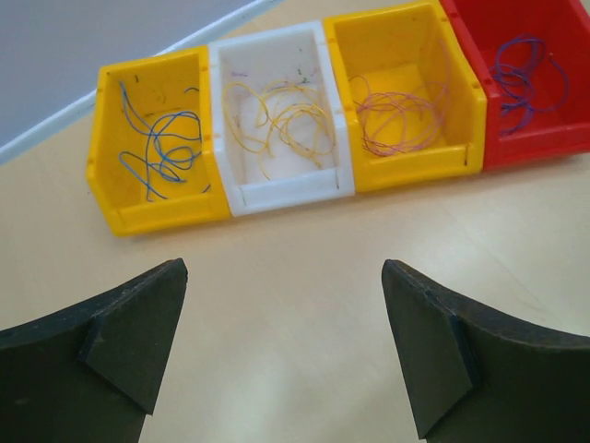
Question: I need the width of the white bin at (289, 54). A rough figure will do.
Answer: 0.12 meters

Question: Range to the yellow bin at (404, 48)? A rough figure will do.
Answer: 0.40 meters

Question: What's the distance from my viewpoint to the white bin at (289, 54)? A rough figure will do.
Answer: 0.39 meters

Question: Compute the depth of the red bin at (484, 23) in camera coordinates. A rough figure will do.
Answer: 0.38 meters

